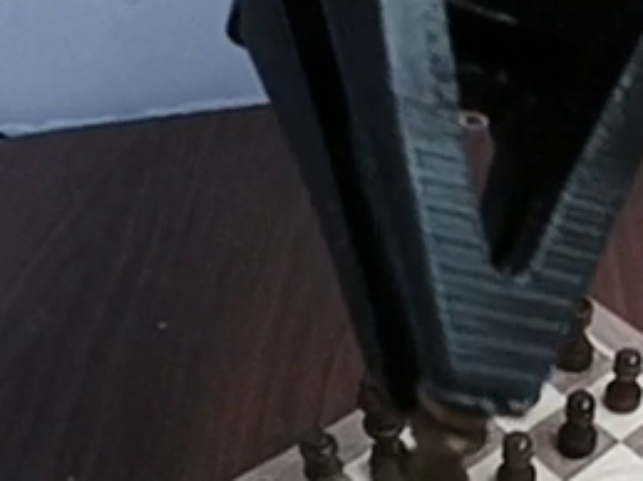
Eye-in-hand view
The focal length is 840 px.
(1) Point 463,70 to point 13,330, how far (centimetres)?
Solution: 39.4
(2) Estimate depth: point 443,355. In centimetres, please.
Solution: 10.0
(3) Assess if point 162,28 is at a larger distance from the camera than point 587,13.
Solution: Yep
(4) So how far away from us is point 515,189 in this picture (centimetres)?
Solution: 12.7
(5) Report the depth value at point 13,330. In centimetres, please.
Solution: 46.4
(6) What's the z-distance of point 463,70 from the camera (centimetres)?
Solution: 13.6
(7) Kindly provide the distance between point 443,355 and point 587,13. In centimetres, please.
Solution: 5.9
